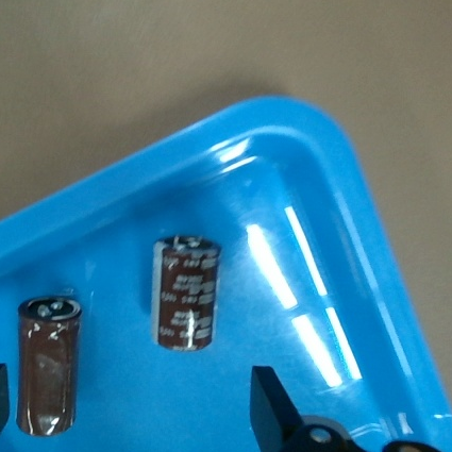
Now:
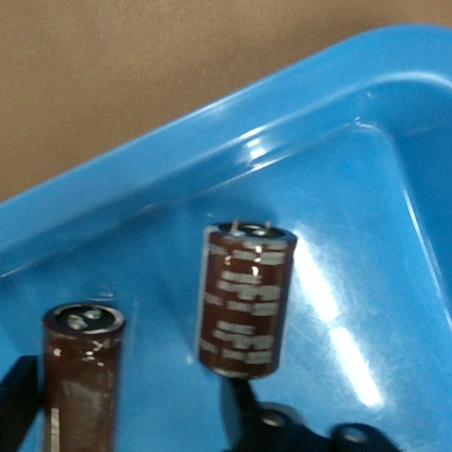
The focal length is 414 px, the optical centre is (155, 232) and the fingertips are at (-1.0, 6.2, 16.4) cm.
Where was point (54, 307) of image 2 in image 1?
[27, 300]
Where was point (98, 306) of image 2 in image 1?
[61, 299]
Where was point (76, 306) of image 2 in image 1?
[44, 299]
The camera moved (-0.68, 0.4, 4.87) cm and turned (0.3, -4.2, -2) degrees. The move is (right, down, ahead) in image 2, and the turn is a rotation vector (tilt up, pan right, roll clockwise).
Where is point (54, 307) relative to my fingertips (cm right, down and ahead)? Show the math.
Match in image 1: (27, 300)
Lens distortion: small, but the parallax is too slight for a reliable depth
Estimated depth ≈ 14.5 cm
Right of the camera = (x − centre x) × depth / focal length = (54 − 155) × 14.5 / 414 = -3.5 cm
Down from the camera = (y − centre y) × depth / focal length = (307 − 232) × 14.5 / 414 = 2.6 cm
From the fingertips = (right, down, depth) − fingertips = (-3.5, 2.6, 14.5) − (-1.0, 6.2, 16.4) = (-2.5, -3.6, -1.9) cm
If I closed now, would that point be between the fingertips? no
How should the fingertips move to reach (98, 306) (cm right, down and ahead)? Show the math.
Match in image 1: (61, 299)
Lens distortion: small
Without the rotation = (61, 299) rotated by (-0.3, 4.2, 2) degrees = (90, 298)
Shift in x = 90 − 98 = -8 px, too small to triangulate
Estimated depth ≈ 15.0 cm
Right of the camera = (x − centre x) × depth / focal length = (98 − 155) × 15.0 / 414 = -2.1 cm
Down from the camera = (y − centre y) × depth / focal length = (306 − 232) × 15.0 / 414 = 2.7 cm
From the fingertips = (right, down, depth) − fingertips = (-2.1, 2.7, 15.0) − (-1.0, 6.2, 16.4) = (-1.1, -3.5, -1.4) cm
If I closed now, would that point be between the fingertips? no
